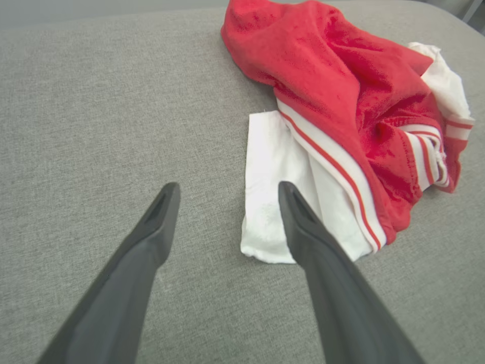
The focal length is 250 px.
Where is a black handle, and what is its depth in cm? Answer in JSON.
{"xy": [363, 336], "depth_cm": 5.1}
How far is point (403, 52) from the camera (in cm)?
20.7
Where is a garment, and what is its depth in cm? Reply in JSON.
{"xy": [365, 120], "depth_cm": 19.1}
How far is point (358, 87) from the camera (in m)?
0.19
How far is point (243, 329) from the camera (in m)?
0.14
